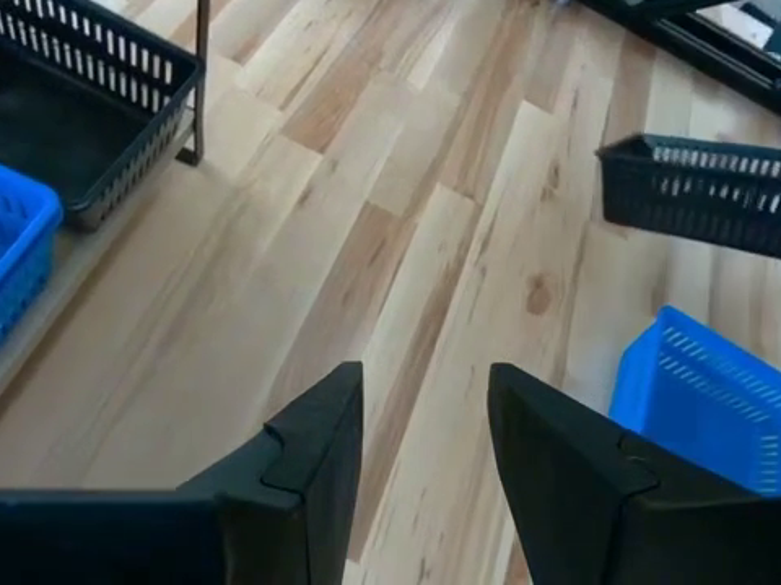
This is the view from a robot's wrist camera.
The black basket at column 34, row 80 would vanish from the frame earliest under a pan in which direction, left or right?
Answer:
right
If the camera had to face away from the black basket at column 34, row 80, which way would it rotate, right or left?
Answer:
right
